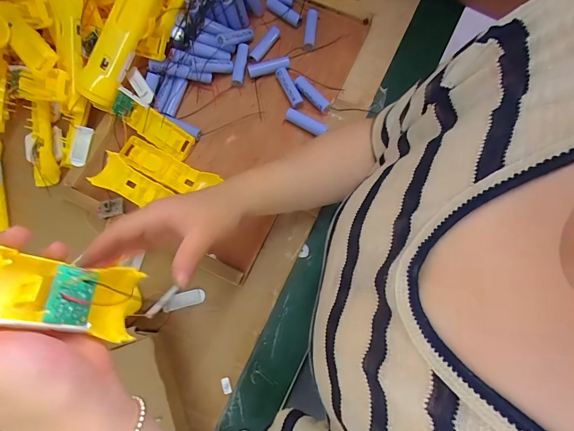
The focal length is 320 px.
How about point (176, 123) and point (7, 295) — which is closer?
point (7, 295)

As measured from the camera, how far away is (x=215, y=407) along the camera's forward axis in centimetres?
43.5

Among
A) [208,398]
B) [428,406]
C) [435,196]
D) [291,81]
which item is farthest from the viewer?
[291,81]

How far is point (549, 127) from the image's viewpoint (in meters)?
0.185

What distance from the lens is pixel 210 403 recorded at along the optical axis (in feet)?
1.427

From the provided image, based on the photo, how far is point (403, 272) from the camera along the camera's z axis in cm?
22.3

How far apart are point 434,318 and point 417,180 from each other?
10.3 centimetres

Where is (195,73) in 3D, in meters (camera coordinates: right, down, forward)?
(-0.137, -0.211, 0.479)

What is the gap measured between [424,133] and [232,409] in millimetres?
418

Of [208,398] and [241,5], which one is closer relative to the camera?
[208,398]

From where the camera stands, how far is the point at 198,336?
1.467ft

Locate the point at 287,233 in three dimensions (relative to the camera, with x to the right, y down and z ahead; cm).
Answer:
(0.0, 2.7, 47.9)

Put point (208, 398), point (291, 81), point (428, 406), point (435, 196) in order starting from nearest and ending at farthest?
1. point (428, 406)
2. point (435, 196)
3. point (208, 398)
4. point (291, 81)

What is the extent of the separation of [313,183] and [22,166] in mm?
452

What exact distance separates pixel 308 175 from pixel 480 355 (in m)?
0.237

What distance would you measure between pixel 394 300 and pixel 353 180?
18.6 centimetres

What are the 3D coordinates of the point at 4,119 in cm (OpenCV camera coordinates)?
(-42.6, -14.5, 48.4)

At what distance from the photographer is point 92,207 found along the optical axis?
45.8 cm

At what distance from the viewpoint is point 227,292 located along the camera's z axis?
1.506ft

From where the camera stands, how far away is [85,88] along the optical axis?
17.06 inches

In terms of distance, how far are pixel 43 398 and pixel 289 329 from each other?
32.4 centimetres

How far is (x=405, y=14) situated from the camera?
0.544 metres

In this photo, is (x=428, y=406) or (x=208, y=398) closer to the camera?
(x=428, y=406)
